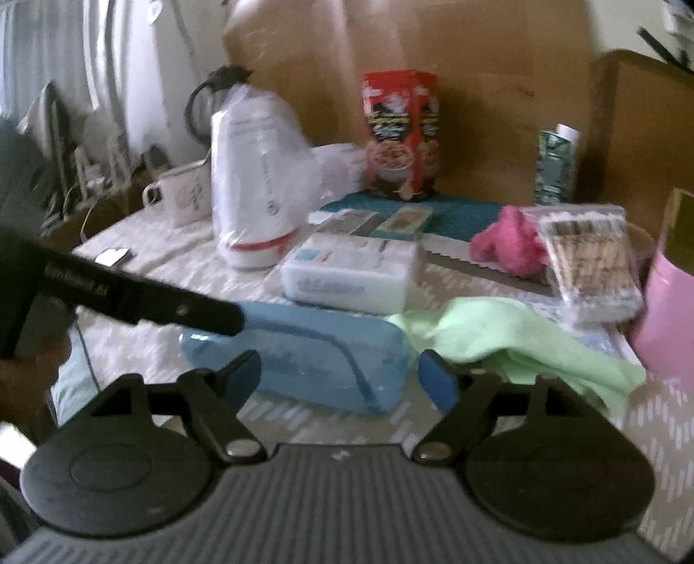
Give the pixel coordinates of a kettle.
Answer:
(217, 100)

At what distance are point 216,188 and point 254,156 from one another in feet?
0.166

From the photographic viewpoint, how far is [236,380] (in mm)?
102

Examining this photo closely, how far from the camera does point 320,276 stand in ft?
0.722

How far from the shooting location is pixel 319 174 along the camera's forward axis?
31.3 centimetres

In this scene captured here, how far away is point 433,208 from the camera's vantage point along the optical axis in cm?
36.3

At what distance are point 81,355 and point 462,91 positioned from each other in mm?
573

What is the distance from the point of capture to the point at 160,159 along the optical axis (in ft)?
2.336

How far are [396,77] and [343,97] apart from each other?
205 millimetres

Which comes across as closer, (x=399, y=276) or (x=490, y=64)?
(x=399, y=276)

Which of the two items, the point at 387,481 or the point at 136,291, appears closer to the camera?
the point at 387,481

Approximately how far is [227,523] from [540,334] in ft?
0.539

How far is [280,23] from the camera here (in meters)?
0.499

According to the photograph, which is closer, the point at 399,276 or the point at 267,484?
the point at 267,484

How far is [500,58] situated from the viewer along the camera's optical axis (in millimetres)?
335

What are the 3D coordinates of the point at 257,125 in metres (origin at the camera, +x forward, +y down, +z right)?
(0.247, -0.133, -0.072)

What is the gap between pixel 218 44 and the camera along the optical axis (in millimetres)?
595

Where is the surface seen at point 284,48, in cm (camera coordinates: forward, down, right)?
(53.4, -48.1, -11.9)
